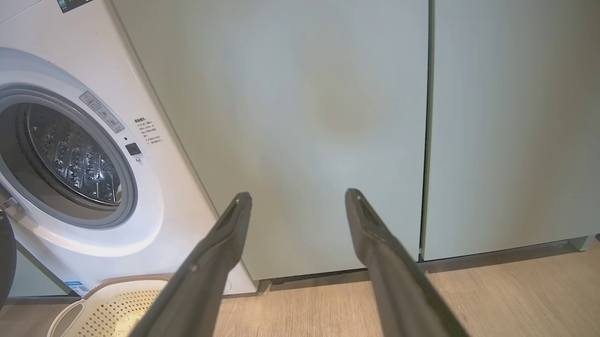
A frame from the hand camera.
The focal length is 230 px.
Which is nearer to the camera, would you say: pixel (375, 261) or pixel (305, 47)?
Should be pixel (375, 261).
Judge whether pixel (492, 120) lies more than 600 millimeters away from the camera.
No
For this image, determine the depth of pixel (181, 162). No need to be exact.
Estimated at 413 millimeters.
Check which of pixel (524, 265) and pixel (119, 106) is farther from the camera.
Probably pixel (524, 265).
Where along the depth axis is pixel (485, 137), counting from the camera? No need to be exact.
I'd estimate 382 millimeters.
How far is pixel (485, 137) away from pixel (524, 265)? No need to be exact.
Looks like 422 millimeters.
